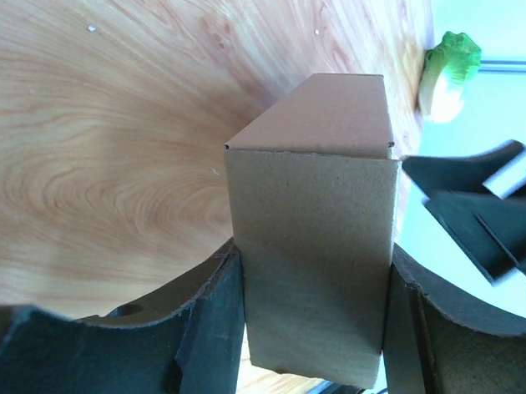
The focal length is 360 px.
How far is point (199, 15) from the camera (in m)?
0.190
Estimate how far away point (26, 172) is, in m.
0.130
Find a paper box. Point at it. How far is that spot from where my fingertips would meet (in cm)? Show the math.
Where the fingertips would meet: at (313, 239), depth ≈ 14.9 cm
Paper box: at (314, 169), depth ≈ 9.8 cm
Forward = object depth - fingertip depth = 9.8 - 14.9 = -5.1 cm
Right of the fingertips ≈ 0.1 cm
Down from the fingertips ≈ -2.5 cm
Straight-line distance = √(forward² + right² + down²) = √((-5.1)² + 0.1² + (-2.5)²) = 5.7 cm
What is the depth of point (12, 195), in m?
0.127
